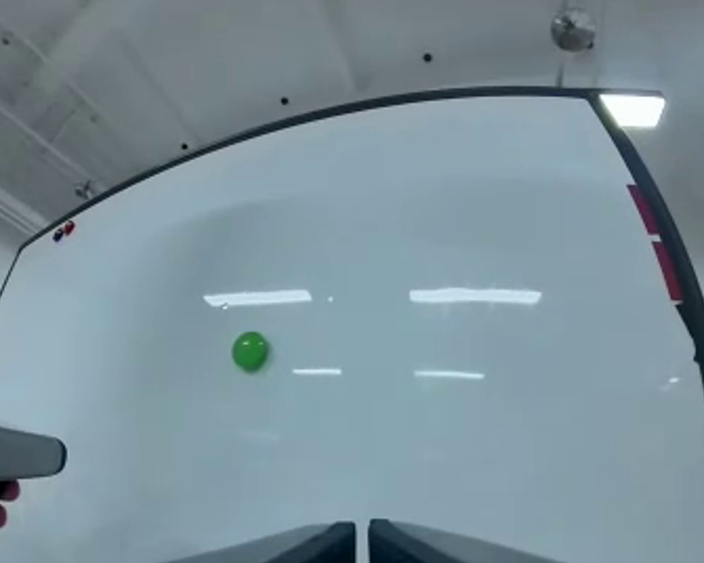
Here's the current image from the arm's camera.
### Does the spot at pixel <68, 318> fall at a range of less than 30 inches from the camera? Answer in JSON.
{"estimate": true}

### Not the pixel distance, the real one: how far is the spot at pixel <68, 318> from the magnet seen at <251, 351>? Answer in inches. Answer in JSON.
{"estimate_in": 13.4}

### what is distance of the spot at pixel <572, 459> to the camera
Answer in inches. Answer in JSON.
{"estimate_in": 5.5}

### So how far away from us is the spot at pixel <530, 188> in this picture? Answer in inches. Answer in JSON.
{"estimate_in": 9.9}

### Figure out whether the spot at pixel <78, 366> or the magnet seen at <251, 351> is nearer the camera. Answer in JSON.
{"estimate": "magnet seen at <251, 351>"}

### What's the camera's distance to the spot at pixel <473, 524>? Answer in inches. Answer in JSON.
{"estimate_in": 5.3}

